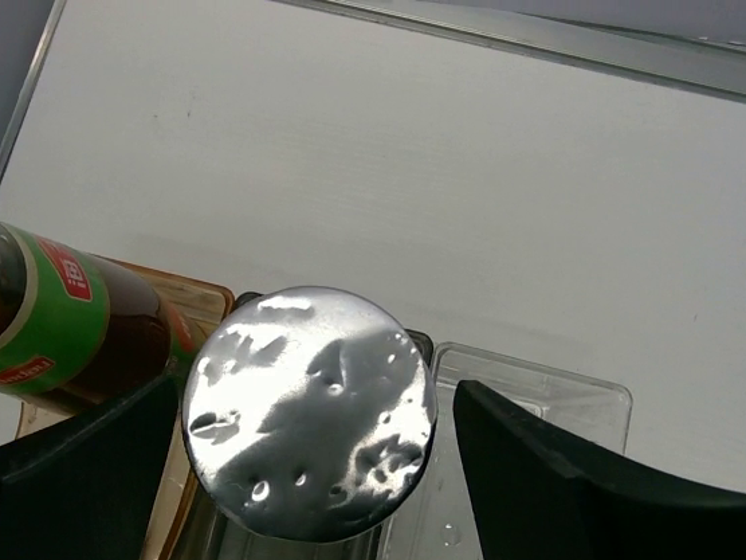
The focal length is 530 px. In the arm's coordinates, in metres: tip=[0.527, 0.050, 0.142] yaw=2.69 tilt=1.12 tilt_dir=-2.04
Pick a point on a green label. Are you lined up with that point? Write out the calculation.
Green label: pixel (38, 316)
Going straight down, the gripper lands at: (314, 390)
Error right in the image ≈ -0.061 m
Error up in the image ≈ 0.011 m
Image right, in the arm's axes = (cos(yaw), sin(yaw)) = (cos(2.69), sin(2.69)) = (-0.900, 0.436)
Image up, in the arm's axes = (-sin(yaw), cos(yaw)) = (-0.436, -0.900)
Move = error right * image right + error up * image up = -0.061 * (-0.900, 0.436) + 0.011 * (-0.436, -0.900) = (0.050, -0.036) m
New position = tip + move = (0.527, 0.050) + (0.050, -0.036) = (0.577, 0.014) m
Length of the move = sqrt(0.050^2 + (-0.036)^2) = 0.062 m
Lined up (within 0.02 m)? 0.062 >= 0.02, so no
